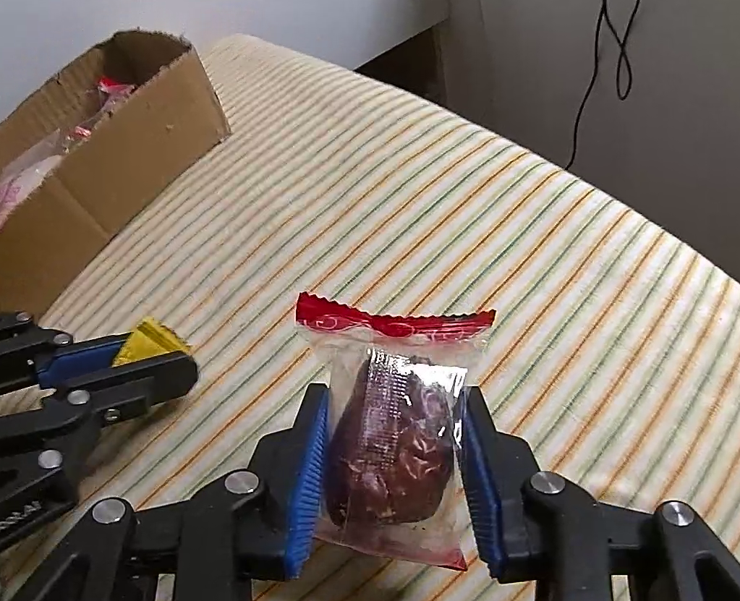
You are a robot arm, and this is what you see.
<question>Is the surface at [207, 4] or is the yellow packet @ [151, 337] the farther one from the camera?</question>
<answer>The surface at [207, 4] is further away.</answer>
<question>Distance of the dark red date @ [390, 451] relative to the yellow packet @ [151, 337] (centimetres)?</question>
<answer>roughly 10.8 centimetres</answer>
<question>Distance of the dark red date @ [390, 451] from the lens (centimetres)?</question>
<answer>About 9.8 centimetres from the camera.</answer>
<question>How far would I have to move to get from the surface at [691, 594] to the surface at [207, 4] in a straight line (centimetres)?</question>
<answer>It comes to 47.1 centimetres.</answer>
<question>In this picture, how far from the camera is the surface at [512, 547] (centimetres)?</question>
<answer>Around 6.6 centimetres.</answer>
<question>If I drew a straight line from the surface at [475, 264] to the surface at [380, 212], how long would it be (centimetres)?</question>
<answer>Estimated: 4.9 centimetres.</answer>
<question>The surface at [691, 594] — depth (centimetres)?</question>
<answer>4.3 centimetres or so.</answer>
